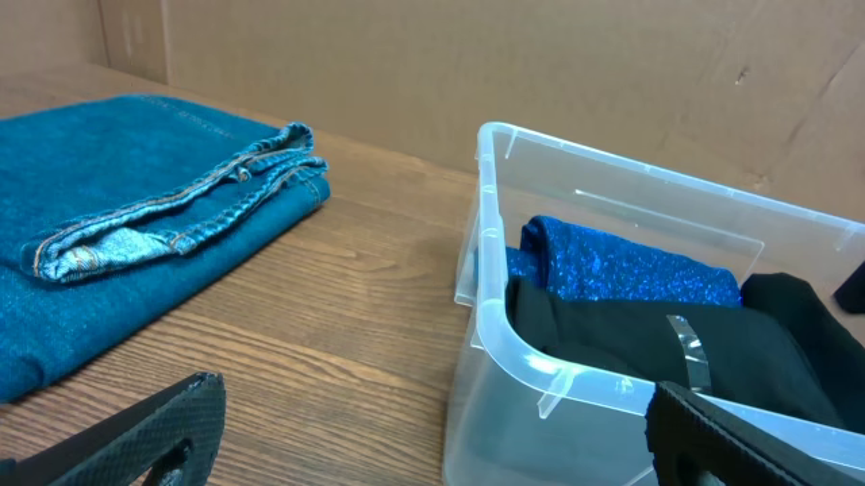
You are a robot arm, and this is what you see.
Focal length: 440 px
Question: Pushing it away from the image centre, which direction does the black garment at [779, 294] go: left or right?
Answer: right

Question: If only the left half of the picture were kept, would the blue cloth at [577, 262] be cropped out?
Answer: yes

